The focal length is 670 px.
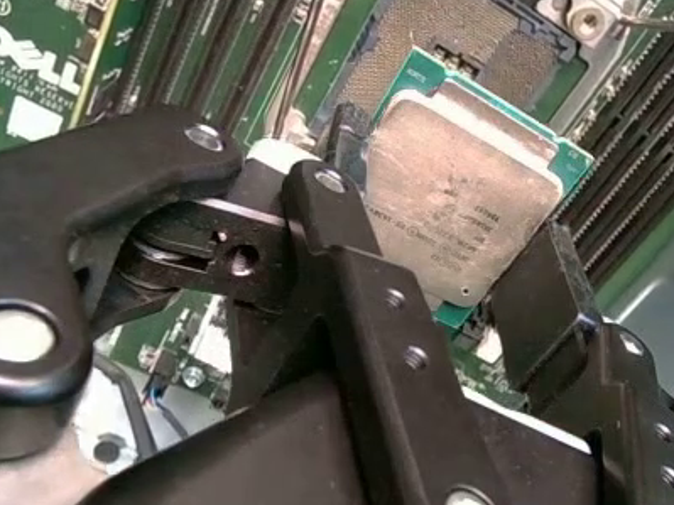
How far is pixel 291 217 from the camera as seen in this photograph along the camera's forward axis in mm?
112

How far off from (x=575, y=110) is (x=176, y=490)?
0.167 meters

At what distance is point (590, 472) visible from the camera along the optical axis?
89 millimetres

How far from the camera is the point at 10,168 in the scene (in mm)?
83

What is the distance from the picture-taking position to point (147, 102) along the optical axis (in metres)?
0.195

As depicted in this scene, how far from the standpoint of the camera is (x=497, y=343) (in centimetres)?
21.3

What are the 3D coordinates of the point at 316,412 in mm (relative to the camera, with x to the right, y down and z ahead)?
(-2, 18, 76)

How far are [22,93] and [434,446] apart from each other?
177 millimetres

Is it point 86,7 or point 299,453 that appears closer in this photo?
point 299,453

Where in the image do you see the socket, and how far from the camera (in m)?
(446,44), 0.183 m

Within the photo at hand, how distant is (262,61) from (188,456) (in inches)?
5.67

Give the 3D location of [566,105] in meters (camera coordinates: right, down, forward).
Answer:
(0.066, -0.042, 0.190)

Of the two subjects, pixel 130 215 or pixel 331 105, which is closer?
pixel 130 215

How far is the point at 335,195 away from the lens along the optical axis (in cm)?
11.5

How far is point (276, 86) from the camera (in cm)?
19.3

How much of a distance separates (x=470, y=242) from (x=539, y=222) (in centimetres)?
1.6

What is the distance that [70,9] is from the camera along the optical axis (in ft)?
0.620

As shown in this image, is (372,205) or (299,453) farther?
(372,205)
